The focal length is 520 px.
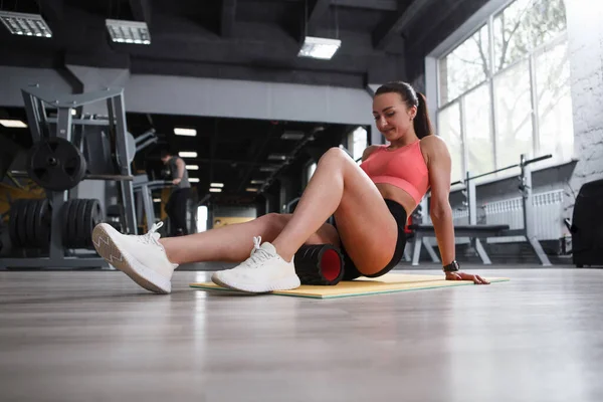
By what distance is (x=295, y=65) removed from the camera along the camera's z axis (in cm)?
757

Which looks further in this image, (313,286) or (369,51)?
(369,51)

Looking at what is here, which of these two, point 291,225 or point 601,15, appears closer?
point 291,225

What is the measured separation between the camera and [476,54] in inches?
257

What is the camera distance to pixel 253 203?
2250cm

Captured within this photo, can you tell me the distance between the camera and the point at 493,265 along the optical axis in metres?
4.55

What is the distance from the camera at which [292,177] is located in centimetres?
1553

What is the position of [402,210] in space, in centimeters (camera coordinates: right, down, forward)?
(33, 3, 169)

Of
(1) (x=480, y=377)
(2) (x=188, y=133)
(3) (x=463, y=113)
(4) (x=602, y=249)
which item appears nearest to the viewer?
(1) (x=480, y=377)

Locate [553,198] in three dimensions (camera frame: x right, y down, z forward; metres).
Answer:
(2.43, -0.02, 5.02)

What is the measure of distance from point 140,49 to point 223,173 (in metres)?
9.38

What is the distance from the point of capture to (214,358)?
1.91 feet

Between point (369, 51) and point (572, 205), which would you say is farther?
point (369, 51)

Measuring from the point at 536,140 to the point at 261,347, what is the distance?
521 centimetres

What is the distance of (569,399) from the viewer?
0.42 metres

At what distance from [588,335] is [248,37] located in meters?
7.09

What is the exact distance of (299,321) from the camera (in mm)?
916

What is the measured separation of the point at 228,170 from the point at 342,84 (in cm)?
867

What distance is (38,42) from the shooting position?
6.97 meters

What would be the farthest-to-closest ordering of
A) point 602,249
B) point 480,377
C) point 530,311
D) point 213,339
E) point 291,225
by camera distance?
point 602,249 → point 291,225 → point 530,311 → point 213,339 → point 480,377

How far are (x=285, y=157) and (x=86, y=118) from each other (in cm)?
890

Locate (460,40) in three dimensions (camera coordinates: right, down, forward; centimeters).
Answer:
(210, -211, 685)

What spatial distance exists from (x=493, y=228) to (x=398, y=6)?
337 cm
